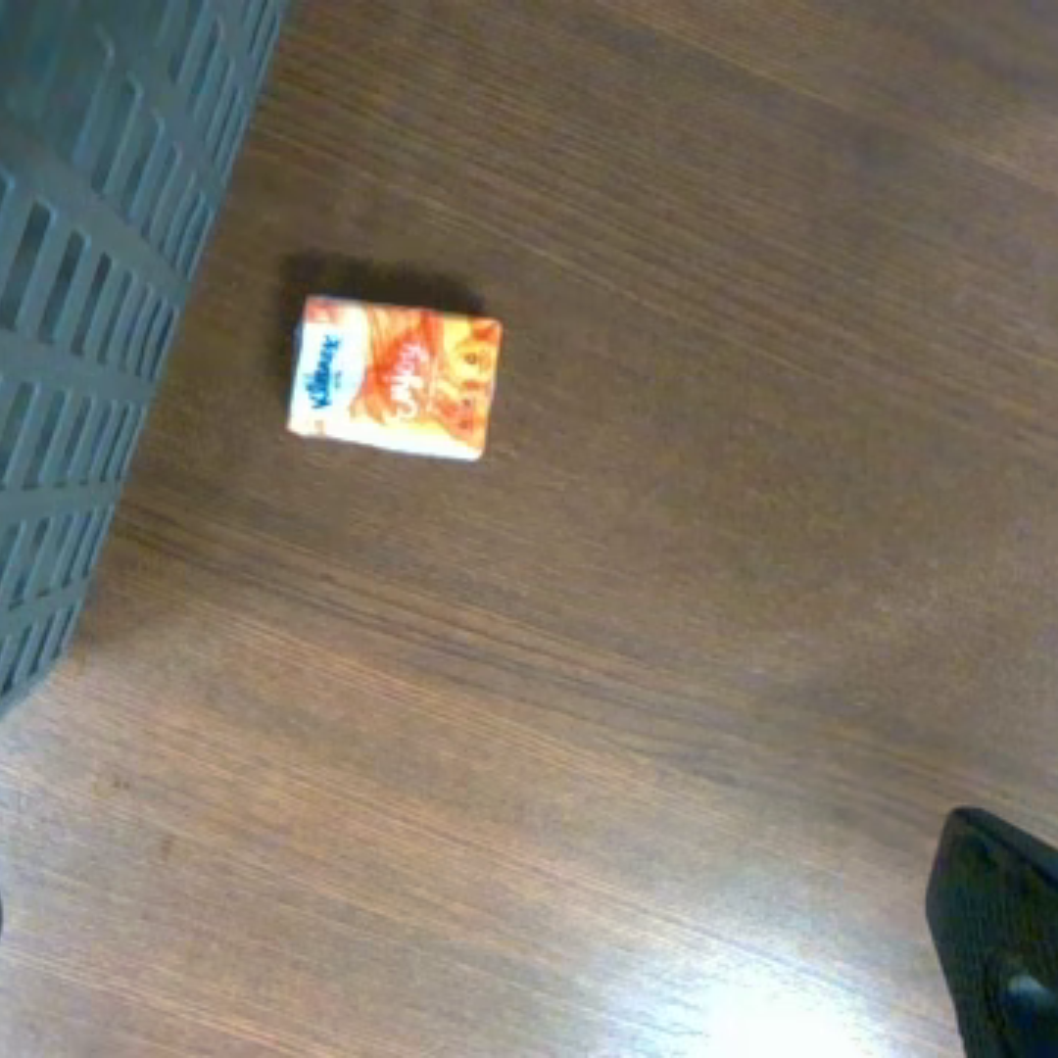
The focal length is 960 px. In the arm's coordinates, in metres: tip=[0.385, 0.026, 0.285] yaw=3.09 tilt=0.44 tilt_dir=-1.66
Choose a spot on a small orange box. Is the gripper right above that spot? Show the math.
Small orange box: pixel (392, 386)
Where the gripper would land: (452, 602)
Gap right in the image ≈ -0.024 m
Gap up in the image ≈ 0.084 m
Image right, in the arm's axes = (cos(yaw), sin(yaw)) = (cos(3.09), sin(3.09)) = (-0.999, 0.052)
Image up, in the arm's axes = (-sin(yaw), cos(yaw)) = (-0.052, -0.999)
Move = gap right * image right + gap up * image up = -0.024 * (-0.999, 0.052) + 0.084 * (-0.052, -0.999) = (0.020, -0.085) m
Target = tip + move = (0.385, 0.026) + (0.020, -0.085) = (0.405, -0.059) m
Length of the move = sqrt(0.020^2 + (-0.085)^2) = 0.087 m
Lined up (within 0.02 m)? 0.087 >= 0.02, so no
